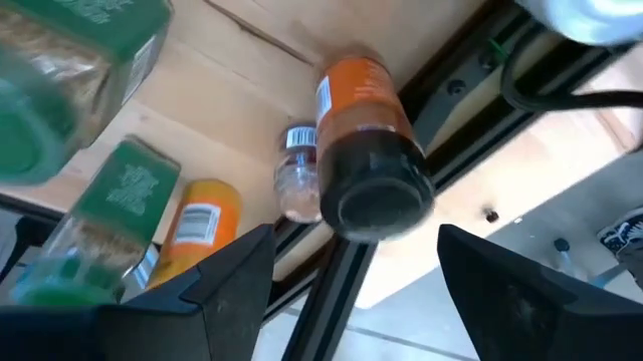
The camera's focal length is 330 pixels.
Measure the spot at [190, 38] to the spot at [588, 163], straight line. Report lengths in m.
Answer:
0.303 m or so.
Measure the spot at [269, 154] to the spot at [157, 80], straight line. Report lengths in m.
Answer:
0.084 m or so.
Measure the spot at [216, 337] to the spot at [64, 80], straight line. Report lengths in m.
Answer:
0.092 m or so.
please estimate depth for the spot at [269, 154]
Report lengths in m.
Answer:
Approximately 0.236 m.
Check whether the distance from the camera to the spot at [216, 337] is below 0.1 m. Return a boolean.
Answer:
true
Looking at this photo, what's the depth of the spot at [64, 80]? Report lengths in m.
Answer:
Close to 0.099 m.
Tell me how far into the scene the spot at [157, 80] sits, measured from the camera. Report lengths in m.
Answer:
The spot at [157, 80] sits about 0.193 m away.
